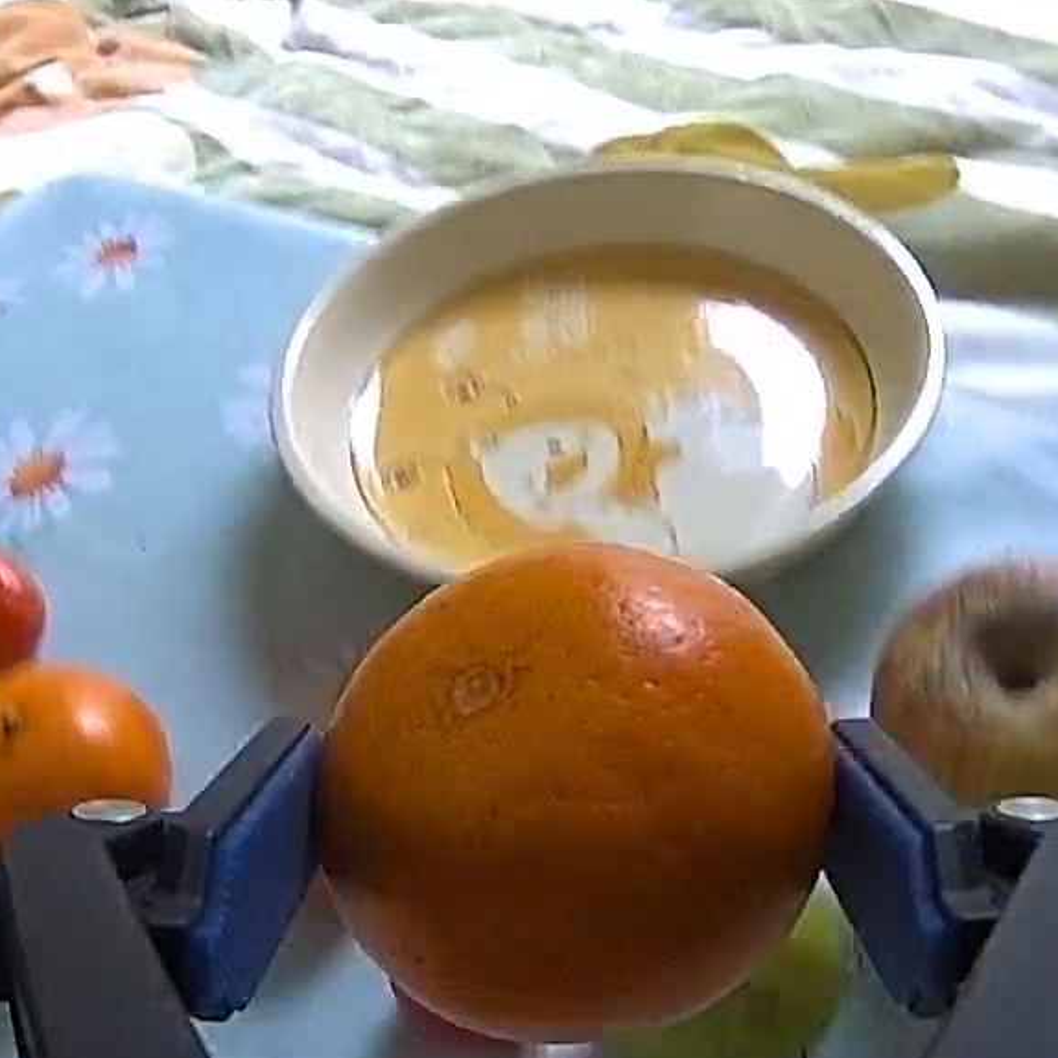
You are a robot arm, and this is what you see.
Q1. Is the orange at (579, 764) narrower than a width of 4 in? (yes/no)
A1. Yes

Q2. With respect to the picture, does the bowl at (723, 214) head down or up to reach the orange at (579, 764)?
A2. down

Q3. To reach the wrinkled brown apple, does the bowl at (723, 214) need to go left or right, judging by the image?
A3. right

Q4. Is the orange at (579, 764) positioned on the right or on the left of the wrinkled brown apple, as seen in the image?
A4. left

